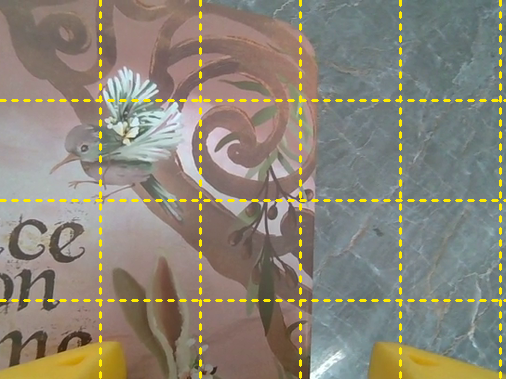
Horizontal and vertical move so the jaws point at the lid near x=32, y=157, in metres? left by 0.056 / up by 0.046
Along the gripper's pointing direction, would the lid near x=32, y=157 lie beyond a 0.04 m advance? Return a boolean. false
